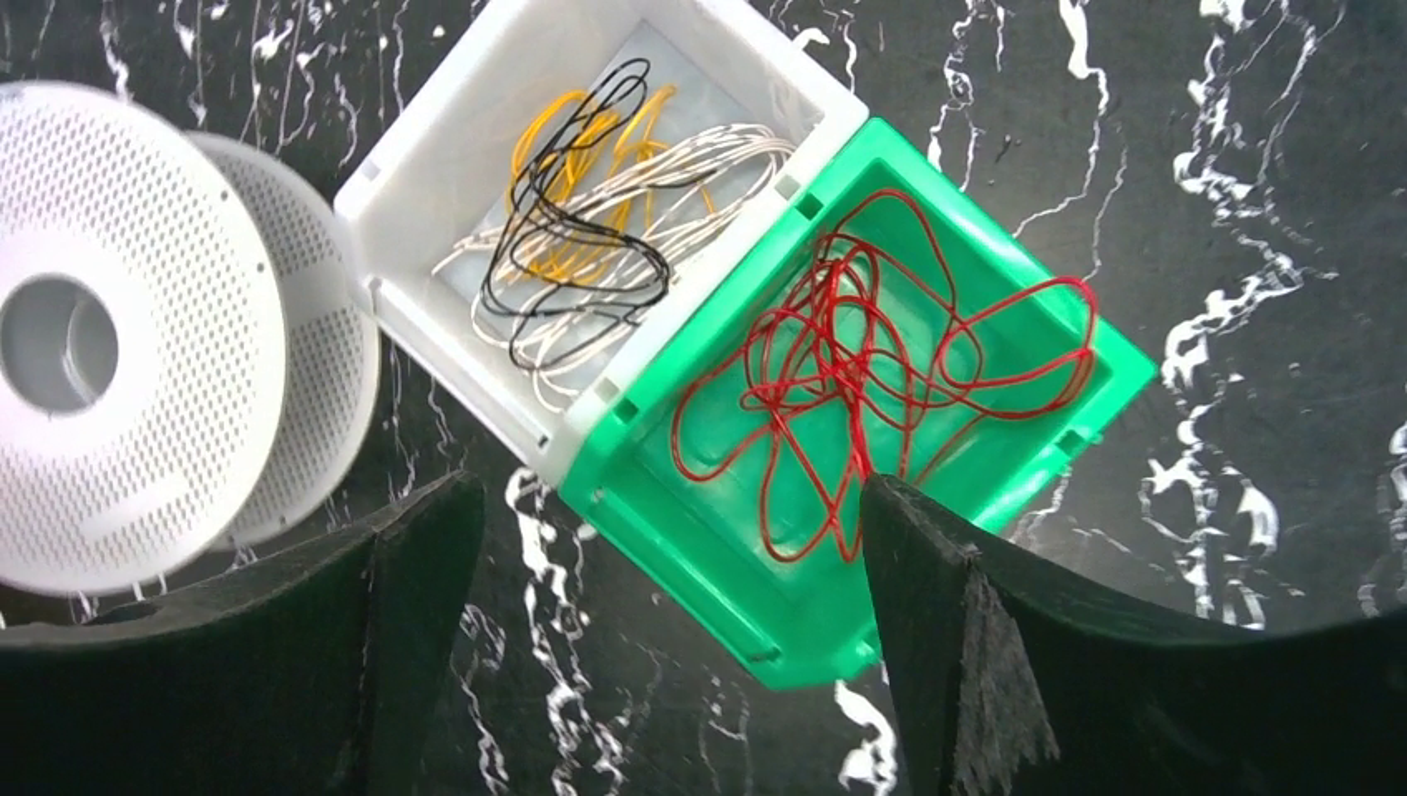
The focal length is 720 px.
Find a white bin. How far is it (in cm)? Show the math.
Pixel: (535, 50)
Edge pixels: (439, 66), (709, 295)
Apparent size = √((709 - 439)² + (295 - 66)²) = 354 px
True size ≈ 11.9 cm
Distance from the camera = focal length × true size / apparent size = 720 × 11.9 / 354 = 24.2 cm
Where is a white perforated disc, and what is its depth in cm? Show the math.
Pixel: (138, 289)
Edge pixels: (143, 110), (143, 579)
Apparent size = 579 - 110 = 469 px
True size ≈ 18.0 cm
Distance from the camera = focal length × true size / apparent size = 720 × 18.0 / 469 = 27.6 cm
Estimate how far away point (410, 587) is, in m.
0.110
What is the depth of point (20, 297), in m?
0.285
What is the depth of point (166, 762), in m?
0.061
